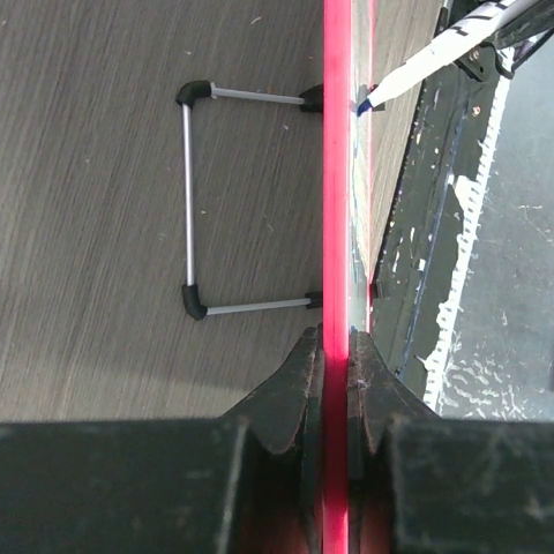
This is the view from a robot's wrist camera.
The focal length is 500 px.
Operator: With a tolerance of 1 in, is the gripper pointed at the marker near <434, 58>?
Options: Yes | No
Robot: No
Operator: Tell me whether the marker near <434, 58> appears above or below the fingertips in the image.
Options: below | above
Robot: above
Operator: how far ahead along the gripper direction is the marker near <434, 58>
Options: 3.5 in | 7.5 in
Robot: 3.5 in
